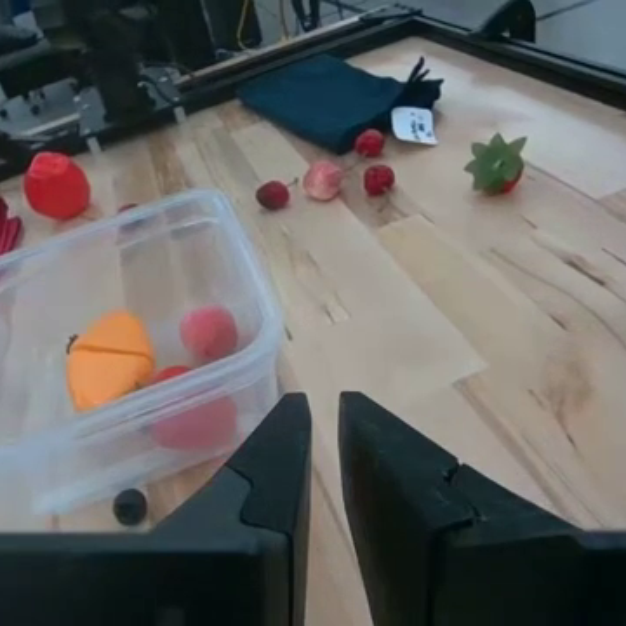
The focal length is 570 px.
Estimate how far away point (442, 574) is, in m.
0.061
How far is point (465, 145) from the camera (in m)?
0.453
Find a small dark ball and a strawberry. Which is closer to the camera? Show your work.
Small dark ball: at (131, 503), depth ≈ 25.4 cm
Strawberry: at (494, 166), depth ≈ 37.1 cm
Comparison: 25.4 < 37.1
Closer: small dark ball
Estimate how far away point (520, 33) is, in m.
0.589
